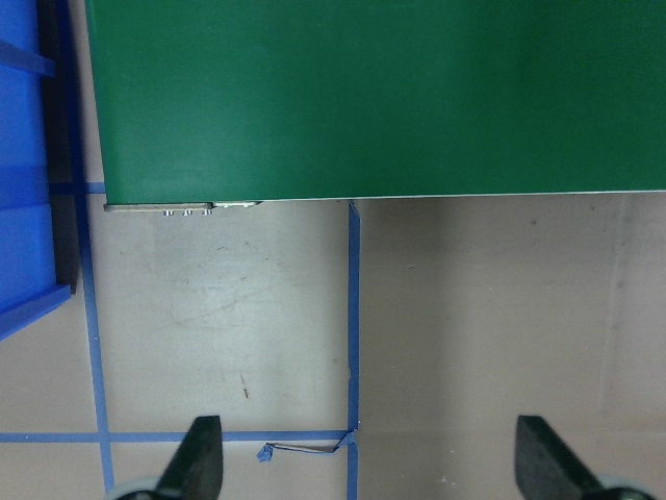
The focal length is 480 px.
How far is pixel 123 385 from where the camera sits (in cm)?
45.5

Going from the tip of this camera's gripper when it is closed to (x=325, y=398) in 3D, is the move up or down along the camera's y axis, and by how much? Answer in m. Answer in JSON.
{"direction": "down", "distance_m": 0.082}

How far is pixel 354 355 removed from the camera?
1.485 feet

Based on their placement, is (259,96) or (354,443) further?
(354,443)

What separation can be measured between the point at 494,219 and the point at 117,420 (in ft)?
1.314

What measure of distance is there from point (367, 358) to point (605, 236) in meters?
0.242

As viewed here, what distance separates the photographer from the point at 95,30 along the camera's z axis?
0.329 meters

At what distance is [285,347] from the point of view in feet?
1.478

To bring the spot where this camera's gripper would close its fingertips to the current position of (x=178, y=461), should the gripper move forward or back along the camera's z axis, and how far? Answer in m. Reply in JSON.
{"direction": "back", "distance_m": 0.042}

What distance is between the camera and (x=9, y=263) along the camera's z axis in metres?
0.360

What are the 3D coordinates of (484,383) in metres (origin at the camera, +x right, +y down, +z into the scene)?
(0.142, 0.126, 0.461)

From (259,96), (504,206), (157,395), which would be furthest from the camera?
(157,395)

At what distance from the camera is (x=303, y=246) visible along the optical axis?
1.421 feet

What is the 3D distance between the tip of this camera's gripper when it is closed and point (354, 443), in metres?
0.334

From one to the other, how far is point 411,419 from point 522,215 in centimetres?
21.9

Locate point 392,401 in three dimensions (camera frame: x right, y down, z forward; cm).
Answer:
(5.5, 14.3, 46.2)

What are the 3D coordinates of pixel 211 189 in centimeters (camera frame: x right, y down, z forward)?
(-9.0, -4.6, 34.9)

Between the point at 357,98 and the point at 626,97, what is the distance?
0.193 meters

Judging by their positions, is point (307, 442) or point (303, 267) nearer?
point (303, 267)

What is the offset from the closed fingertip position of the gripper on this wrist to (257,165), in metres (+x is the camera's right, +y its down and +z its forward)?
(-0.069, -0.120, 0.186)

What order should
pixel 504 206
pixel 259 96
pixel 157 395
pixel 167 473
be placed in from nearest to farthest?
1. pixel 167 473
2. pixel 259 96
3. pixel 504 206
4. pixel 157 395

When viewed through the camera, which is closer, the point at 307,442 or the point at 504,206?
the point at 504,206

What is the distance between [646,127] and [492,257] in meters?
0.155

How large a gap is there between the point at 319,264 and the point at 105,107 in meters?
0.209

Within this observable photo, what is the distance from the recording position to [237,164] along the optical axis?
0.346 m

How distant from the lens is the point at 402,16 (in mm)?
331

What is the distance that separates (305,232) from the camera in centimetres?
43.1
